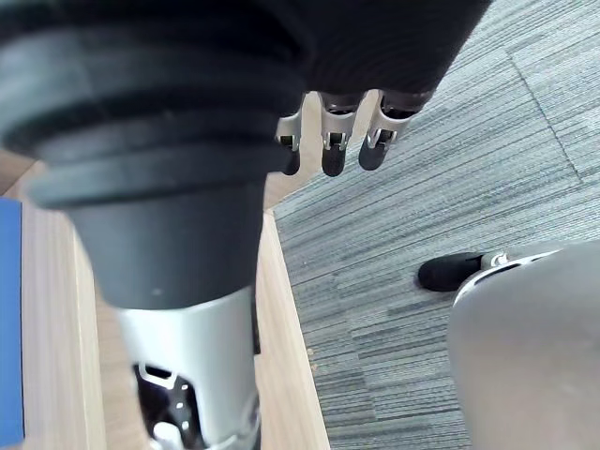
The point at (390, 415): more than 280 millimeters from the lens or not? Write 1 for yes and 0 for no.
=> 1
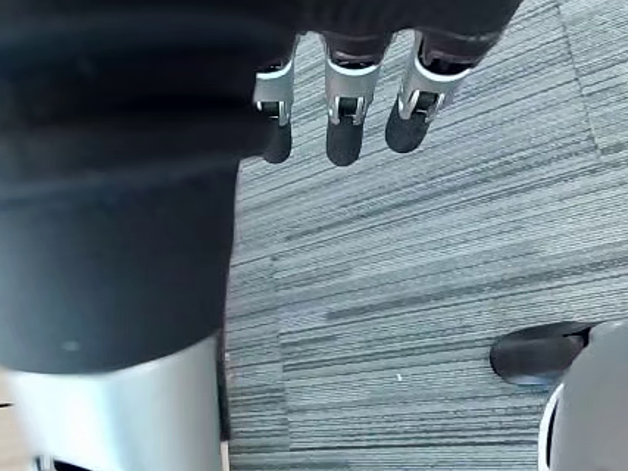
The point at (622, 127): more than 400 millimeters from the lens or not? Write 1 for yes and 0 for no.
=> 1
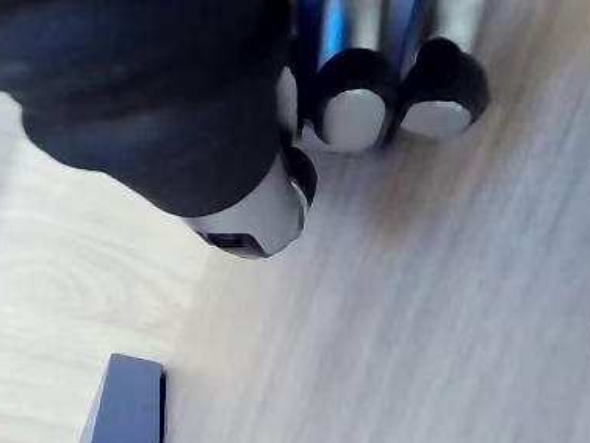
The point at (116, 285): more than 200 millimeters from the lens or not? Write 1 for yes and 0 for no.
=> 1
